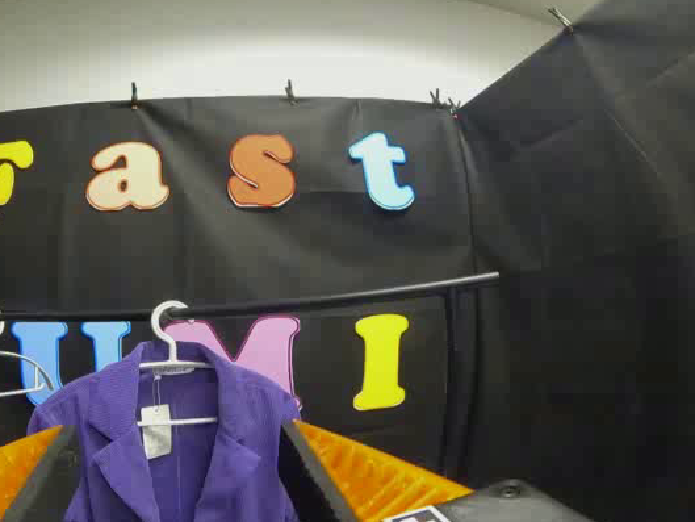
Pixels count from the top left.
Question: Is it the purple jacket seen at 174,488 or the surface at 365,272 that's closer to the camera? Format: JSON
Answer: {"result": "purple jacket seen at 174,488"}

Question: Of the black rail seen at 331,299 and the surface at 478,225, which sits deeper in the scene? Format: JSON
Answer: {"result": "surface at 478,225"}

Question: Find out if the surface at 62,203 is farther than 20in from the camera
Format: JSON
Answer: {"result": true}

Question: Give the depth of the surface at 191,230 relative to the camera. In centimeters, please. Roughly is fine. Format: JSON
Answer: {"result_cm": 103}

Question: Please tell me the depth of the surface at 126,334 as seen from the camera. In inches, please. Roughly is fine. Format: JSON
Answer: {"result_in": 35}

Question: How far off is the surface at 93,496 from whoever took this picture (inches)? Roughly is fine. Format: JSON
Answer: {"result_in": 15}

